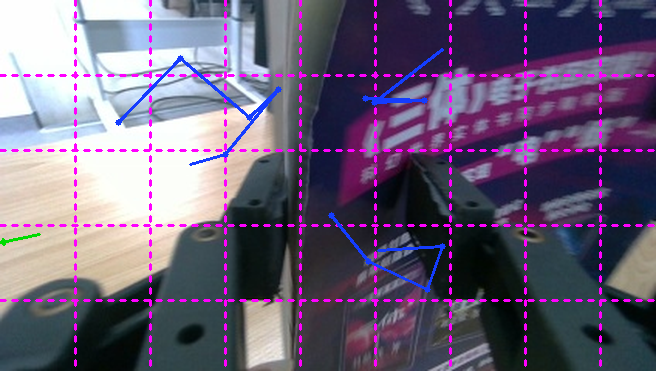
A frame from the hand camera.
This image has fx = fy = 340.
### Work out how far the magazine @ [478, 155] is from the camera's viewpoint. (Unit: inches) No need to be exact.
5 inches

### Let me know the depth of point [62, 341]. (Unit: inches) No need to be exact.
2 inches

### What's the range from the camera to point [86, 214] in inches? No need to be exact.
12 inches

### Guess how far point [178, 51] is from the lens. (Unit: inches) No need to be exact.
88 inches

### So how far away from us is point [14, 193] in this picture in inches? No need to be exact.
12 inches

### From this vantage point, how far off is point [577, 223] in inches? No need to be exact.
6 inches

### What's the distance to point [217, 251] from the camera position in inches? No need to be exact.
3 inches

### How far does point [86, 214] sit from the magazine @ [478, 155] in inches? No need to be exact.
13 inches

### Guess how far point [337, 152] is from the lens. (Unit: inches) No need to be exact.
4 inches

